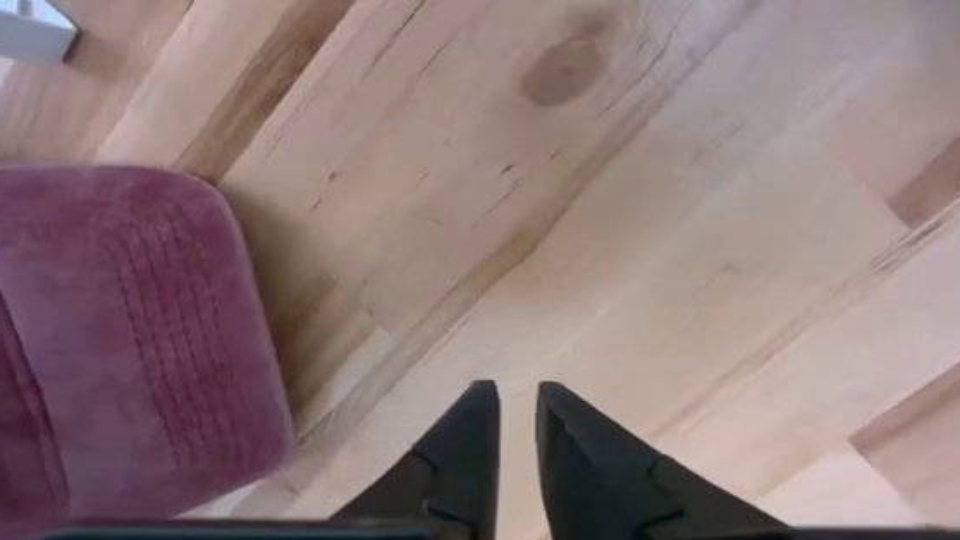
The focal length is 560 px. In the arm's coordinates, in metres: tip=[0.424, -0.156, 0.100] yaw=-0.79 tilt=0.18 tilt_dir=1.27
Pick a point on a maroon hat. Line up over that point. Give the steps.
Maroon hat: pixel (97, 394)
Going straight down, the gripper lands at: (512, 317)
Offset right in the picture ≈ -0.138 m
Offset up in the picture ≈ -0.022 m
Picture right, in the arm's axes = (cos(yaw), sin(yaw)) = (cos(-0.79), sin(-0.79)) = (0.704, -0.710)
Picture up, in the arm's axes = (-sin(yaw), cos(yaw)) = (0.710, 0.704)
Move = offset right × picture right + offset up × picture up = -0.138 × (0.704, -0.710) + (-0.022) × (0.710, 0.704) = (-0.113, 0.082) m
New position = tip + move = (0.424, -0.156) + (-0.113, 0.082) = (0.311, -0.074) m
Distance to move = √((-0.113)² + 0.082²) = 0.140 m
Lined up to begin with (within 0.02 m)? 0.140 ≥ 0.02, so no
